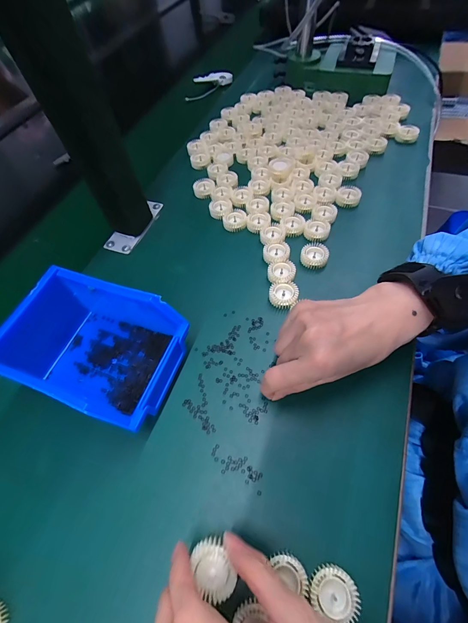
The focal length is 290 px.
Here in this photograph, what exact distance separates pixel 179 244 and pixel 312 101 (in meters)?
0.373

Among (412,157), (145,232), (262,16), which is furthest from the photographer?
(262,16)

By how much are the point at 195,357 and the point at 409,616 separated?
0.301 meters

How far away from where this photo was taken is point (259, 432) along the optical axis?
0.849 feet

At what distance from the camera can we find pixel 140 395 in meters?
0.275

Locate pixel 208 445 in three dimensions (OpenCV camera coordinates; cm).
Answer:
(-2.2, 11.8, 25.6)

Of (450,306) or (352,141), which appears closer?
(450,306)

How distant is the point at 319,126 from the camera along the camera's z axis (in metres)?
0.483

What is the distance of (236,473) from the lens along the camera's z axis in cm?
24.3

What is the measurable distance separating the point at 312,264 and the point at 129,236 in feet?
0.801

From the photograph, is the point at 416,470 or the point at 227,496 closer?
the point at 227,496

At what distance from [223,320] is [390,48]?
61.6 centimetres

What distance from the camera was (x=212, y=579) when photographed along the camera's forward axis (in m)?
0.186

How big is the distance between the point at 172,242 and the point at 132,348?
157 millimetres

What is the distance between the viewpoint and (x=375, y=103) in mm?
500

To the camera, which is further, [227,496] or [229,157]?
[229,157]

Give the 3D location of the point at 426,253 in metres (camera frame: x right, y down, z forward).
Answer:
(0.171, -0.051, 0.259)

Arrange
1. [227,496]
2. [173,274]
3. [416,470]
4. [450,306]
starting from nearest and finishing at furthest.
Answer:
[450,306]
[227,496]
[416,470]
[173,274]

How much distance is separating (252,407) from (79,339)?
200 millimetres

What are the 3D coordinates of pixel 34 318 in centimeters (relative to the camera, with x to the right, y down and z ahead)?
(-18.9, 0.7, 27.5)

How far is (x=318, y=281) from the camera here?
345 mm

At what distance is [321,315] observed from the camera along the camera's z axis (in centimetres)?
22.8

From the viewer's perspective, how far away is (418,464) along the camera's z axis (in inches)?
10.98
